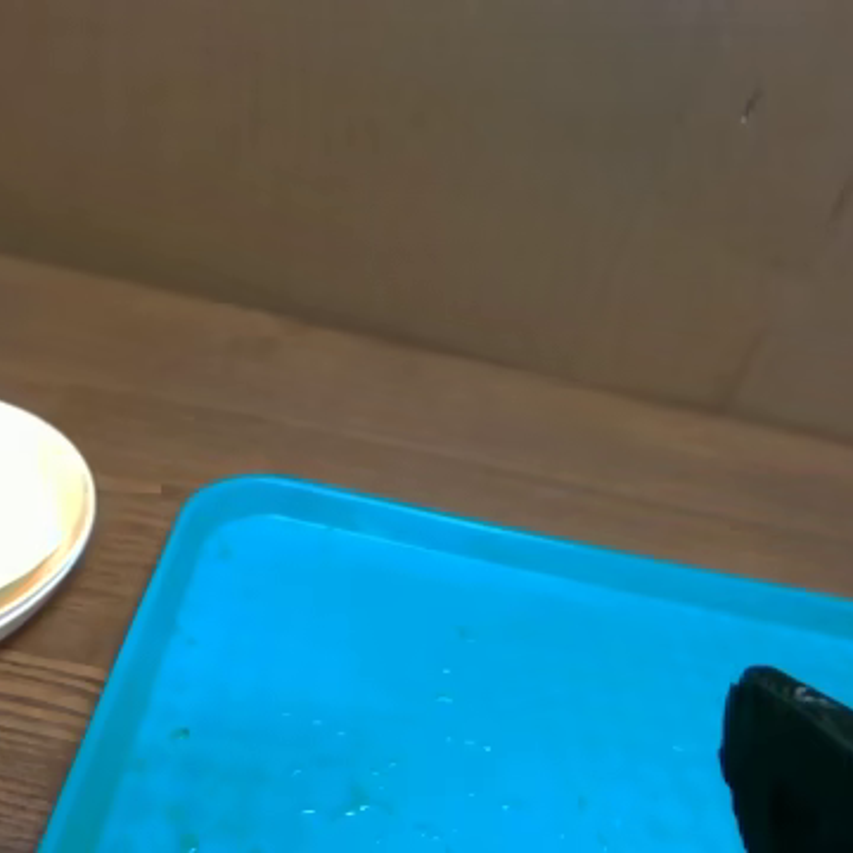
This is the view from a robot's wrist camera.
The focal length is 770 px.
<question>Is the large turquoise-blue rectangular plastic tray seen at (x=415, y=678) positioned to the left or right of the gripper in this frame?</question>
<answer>Right.</answer>
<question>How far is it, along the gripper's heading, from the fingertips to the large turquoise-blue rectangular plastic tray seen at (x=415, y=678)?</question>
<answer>17.0 centimetres.</answer>
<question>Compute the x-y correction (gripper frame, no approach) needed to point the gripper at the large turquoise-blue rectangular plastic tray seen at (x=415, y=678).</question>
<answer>Right by 2.6 centimetres, down by 16.1 centimetres.</answer>
